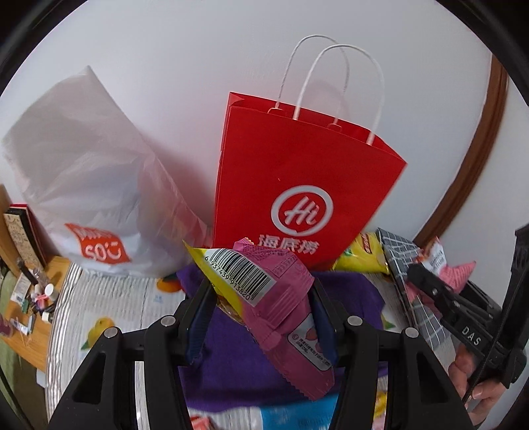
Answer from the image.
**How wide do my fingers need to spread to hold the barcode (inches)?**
0.6 inches

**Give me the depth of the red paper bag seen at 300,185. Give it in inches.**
9.1 inches

